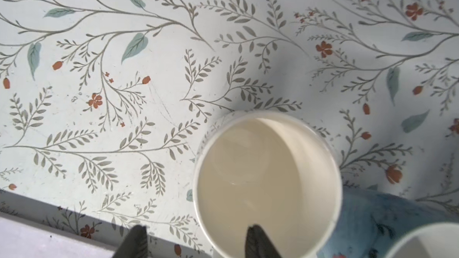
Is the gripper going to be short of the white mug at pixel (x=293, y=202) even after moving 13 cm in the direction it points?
no
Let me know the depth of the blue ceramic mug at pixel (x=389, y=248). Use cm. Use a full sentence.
The blue ceramic mug at pixel (x=389, y=248) is at a depth of 14.0 cm.
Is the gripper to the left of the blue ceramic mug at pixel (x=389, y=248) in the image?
yes
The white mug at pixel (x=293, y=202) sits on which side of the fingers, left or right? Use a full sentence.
Aligning the TCP with the white mug at pixel (x=293, y=202) requires a shift to the right.
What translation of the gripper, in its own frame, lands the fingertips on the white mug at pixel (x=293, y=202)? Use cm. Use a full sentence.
The hand-frame displacement from the fingertips to the white mug at pixel (x=293, y=202) is 7.0 cm to the right, 6.0 cm down and 6.8 cm forward.
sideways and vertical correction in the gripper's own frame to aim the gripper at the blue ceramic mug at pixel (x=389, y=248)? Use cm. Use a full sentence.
In the end effector's frame, pointing the fingers straight at the blue ceramic mug at pixel (x=389, y=248) calls for a shift of 10.6 cm to the right and 4.7 cm down.
